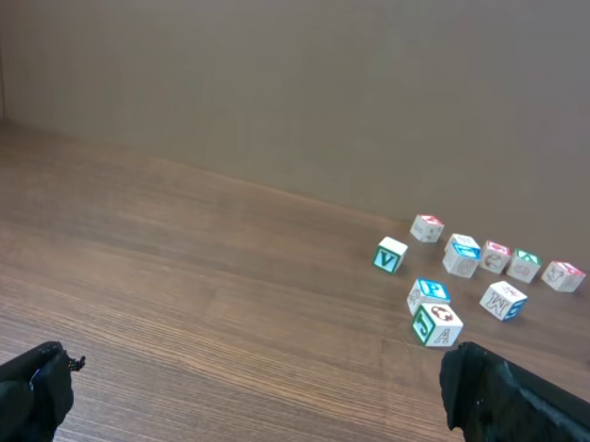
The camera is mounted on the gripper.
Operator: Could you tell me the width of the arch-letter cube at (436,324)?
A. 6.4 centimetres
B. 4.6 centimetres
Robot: B
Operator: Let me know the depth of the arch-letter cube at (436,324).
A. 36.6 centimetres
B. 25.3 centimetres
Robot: A
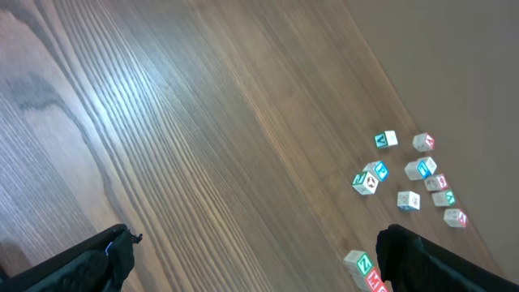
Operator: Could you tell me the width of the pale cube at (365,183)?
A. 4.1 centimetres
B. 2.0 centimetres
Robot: A
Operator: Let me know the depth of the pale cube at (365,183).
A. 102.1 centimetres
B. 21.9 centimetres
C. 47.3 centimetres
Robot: C
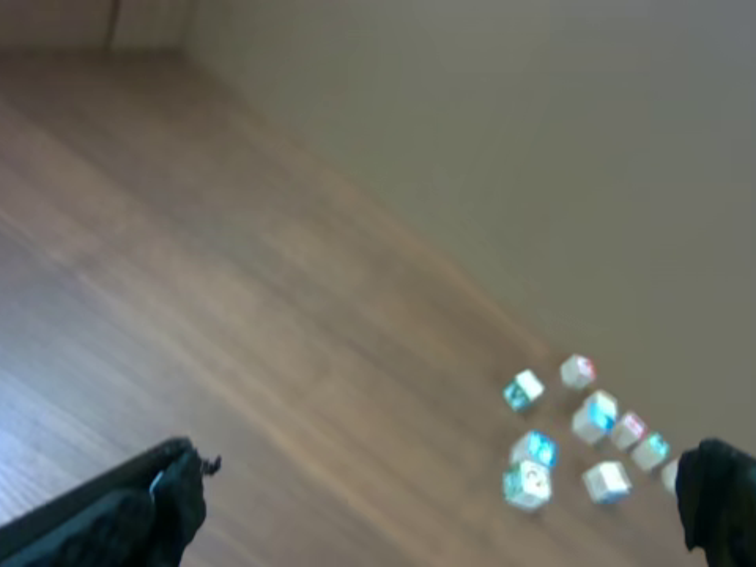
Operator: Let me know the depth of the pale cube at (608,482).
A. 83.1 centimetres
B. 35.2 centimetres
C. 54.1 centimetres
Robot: C
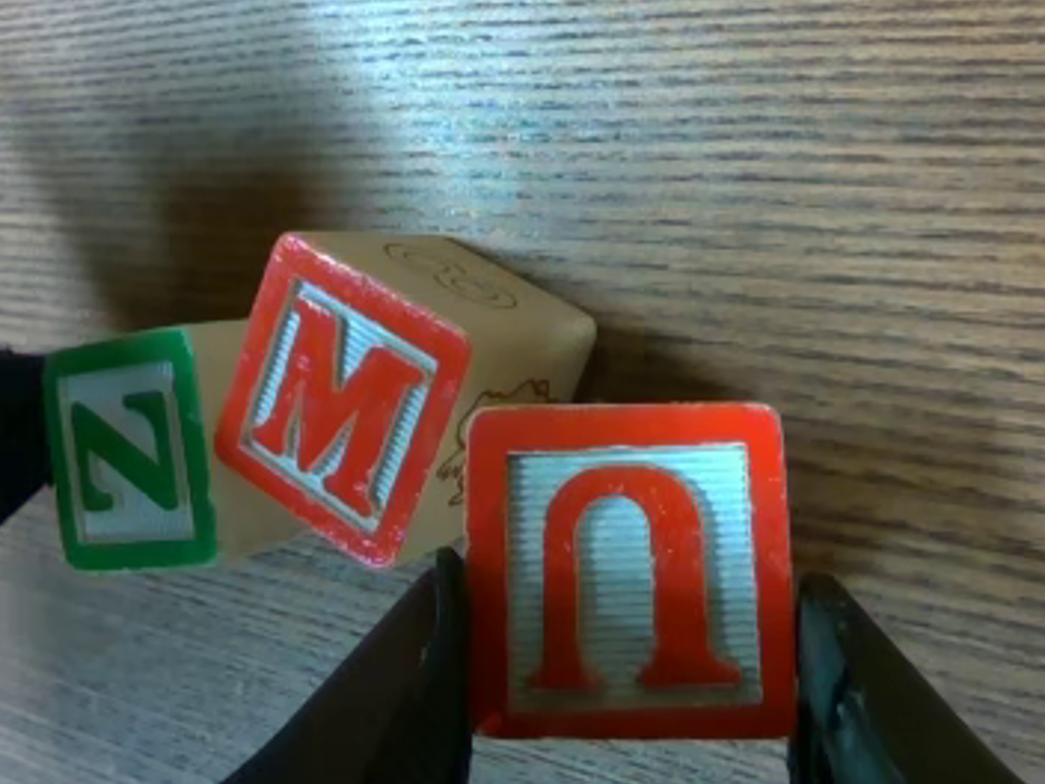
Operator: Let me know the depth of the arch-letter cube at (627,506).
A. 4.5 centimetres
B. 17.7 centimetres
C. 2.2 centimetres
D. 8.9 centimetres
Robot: D
